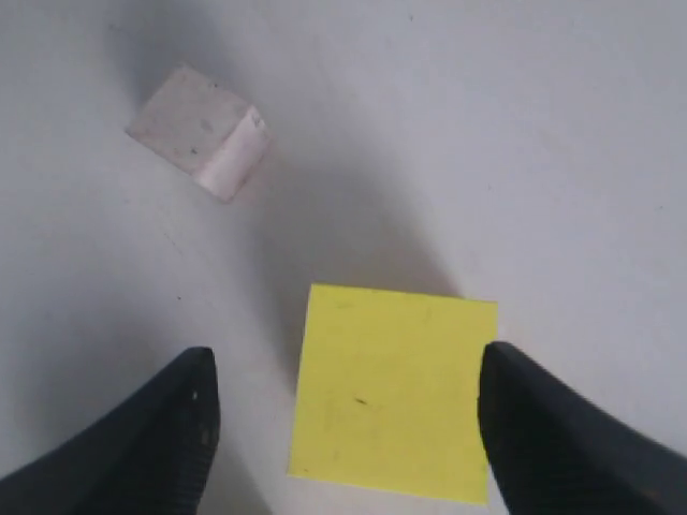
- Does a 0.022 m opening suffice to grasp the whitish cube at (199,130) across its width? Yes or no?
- No.
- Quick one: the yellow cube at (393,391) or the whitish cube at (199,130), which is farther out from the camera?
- It would be the whitish cube.
